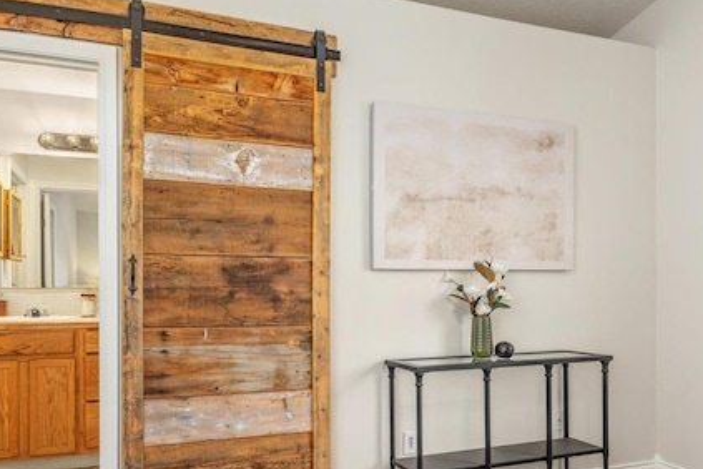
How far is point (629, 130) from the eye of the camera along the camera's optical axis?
384 cm

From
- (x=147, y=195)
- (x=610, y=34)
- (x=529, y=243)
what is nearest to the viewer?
(x=147, y=195)

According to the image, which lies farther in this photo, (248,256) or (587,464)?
(587,464)

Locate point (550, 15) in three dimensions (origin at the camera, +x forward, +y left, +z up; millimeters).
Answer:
(3871, -1178, 1294)

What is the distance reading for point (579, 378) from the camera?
11.8 ft

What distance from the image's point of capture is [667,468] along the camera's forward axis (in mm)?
3696

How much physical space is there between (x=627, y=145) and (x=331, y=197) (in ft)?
6.37

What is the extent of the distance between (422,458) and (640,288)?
178 centimetres

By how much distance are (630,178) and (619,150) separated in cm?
18

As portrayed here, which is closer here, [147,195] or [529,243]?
[147,195]

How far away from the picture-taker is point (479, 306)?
3.08 meters

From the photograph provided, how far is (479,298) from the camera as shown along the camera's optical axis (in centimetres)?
311

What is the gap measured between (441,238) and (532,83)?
3.51 feet

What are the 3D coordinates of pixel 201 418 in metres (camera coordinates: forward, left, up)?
(2.64, 0.66, -0.80)

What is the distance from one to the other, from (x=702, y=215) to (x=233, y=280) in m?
2.63

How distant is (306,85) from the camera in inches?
116

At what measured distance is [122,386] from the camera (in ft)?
8.23

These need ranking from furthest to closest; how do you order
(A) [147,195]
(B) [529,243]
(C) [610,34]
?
(C) [610,34] > (B) [529,243] > (A) [147,195]

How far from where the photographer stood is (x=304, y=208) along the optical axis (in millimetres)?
2916

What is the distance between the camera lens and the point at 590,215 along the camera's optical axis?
3.69 metres

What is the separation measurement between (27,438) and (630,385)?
357 centimetres

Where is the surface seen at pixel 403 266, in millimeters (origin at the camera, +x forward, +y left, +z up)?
(3114, -252, -165)

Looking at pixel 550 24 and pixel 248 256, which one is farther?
pixel 550 24
